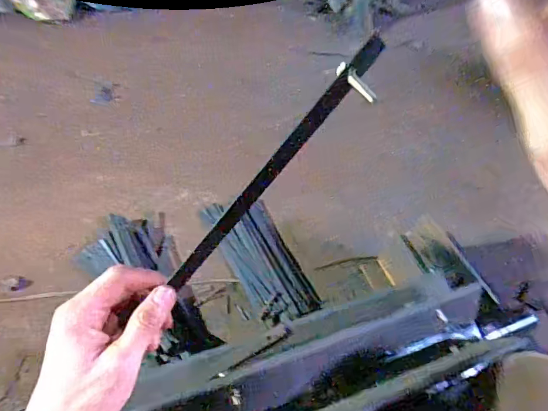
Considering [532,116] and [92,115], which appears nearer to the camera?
[532,116]

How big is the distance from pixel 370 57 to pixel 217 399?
1.446 feet

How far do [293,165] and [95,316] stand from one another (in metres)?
0.835

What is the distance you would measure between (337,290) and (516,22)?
886mm

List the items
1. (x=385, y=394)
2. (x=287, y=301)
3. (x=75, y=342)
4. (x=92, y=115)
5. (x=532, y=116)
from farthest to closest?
(x=92, y=115), (x=287, y=301), (x=385, y=394), (x=75, y=342), (x=532, y=116)

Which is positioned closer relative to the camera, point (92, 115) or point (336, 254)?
point (336, 254)

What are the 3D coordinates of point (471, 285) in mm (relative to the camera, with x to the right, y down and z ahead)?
(297, 120, 641)

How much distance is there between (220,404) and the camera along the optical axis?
0.516 meters

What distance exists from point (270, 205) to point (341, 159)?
215 millimetres

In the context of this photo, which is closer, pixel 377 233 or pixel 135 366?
pixel 135 366

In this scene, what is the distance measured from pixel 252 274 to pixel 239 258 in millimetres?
49

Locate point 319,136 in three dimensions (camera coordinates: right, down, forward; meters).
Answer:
(0.112, -0.170, 1.054)

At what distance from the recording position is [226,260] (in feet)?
3.158

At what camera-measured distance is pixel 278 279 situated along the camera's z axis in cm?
93.2

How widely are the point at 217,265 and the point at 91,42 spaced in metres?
1.364

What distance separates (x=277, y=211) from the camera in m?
1.093

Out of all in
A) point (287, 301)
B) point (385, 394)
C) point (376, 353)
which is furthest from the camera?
point (287, 301)

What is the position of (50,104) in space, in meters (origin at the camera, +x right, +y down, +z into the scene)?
(-0.825, -0.373, 1.572)

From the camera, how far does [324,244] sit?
1.054 meters

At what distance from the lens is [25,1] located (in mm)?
1616

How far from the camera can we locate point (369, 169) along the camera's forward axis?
0.994 metres

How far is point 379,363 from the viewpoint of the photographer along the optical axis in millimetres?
565

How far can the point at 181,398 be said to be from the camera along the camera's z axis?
50.5 centimetres
